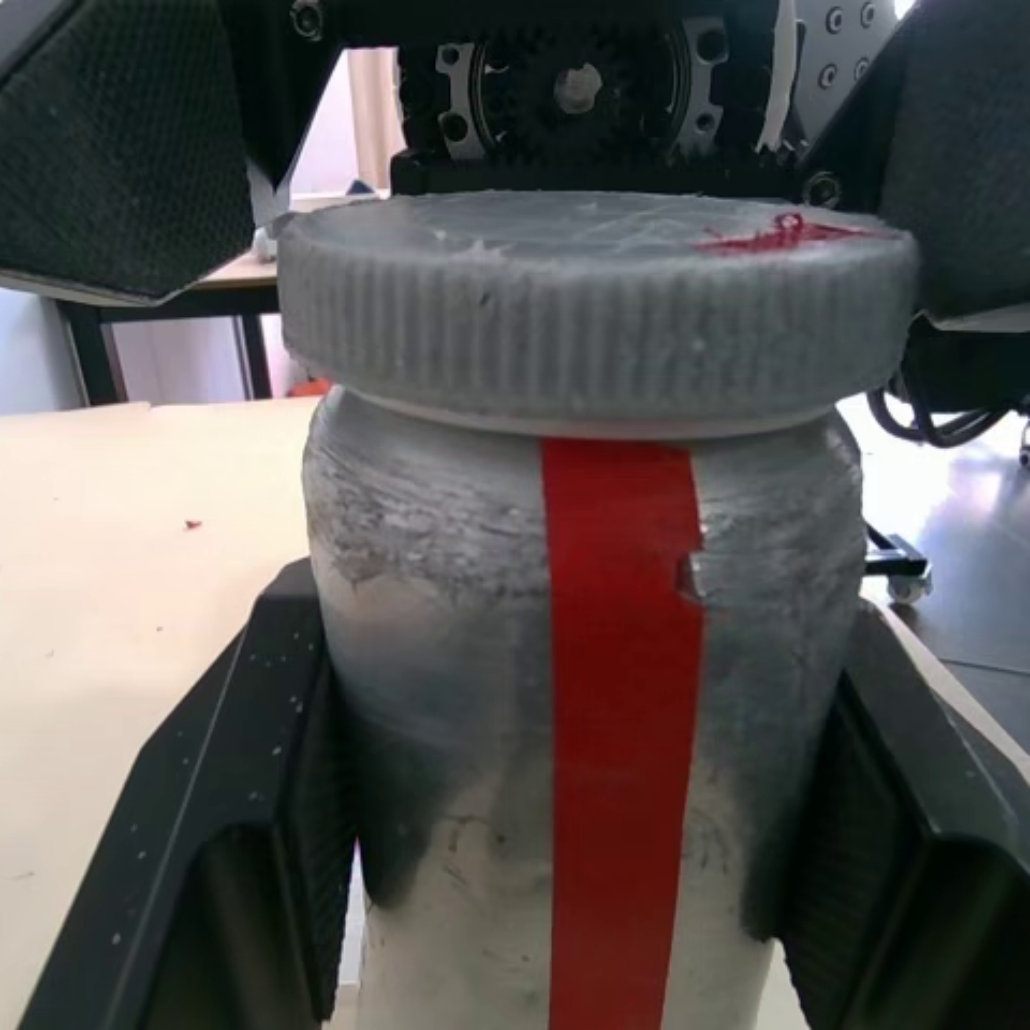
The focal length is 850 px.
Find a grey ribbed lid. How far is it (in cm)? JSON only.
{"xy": [432, 316], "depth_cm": 5.4}
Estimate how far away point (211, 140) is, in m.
0.085
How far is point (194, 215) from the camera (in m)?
0.085
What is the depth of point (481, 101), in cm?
11.7
